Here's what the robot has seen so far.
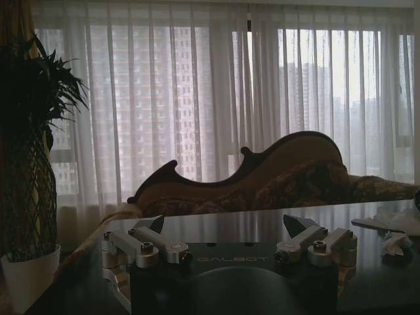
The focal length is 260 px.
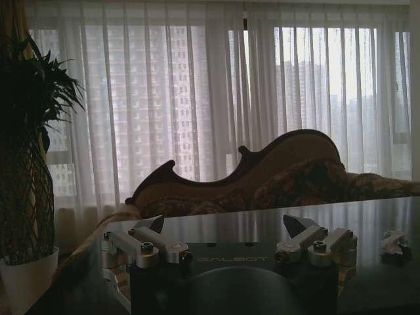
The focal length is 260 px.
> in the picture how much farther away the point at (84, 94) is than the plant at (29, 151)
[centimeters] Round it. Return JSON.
{"result_cm": 69}
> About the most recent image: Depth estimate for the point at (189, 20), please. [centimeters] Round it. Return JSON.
{"result_cm": 246}
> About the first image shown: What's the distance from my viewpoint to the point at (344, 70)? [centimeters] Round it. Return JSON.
{"result_cm": 272}
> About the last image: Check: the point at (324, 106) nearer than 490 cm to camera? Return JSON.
{"result": true}
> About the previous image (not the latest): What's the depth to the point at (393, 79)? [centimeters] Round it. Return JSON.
{"result_cm": 280}
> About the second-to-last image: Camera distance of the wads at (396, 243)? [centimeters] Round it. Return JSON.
{"result_cm": 43}
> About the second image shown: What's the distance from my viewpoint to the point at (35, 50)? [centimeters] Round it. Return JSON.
{"result_cm": 169}
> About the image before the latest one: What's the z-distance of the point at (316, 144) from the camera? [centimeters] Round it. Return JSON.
{"result_cm": 203}
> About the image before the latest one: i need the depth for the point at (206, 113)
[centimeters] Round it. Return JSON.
{"result_cm": 253}
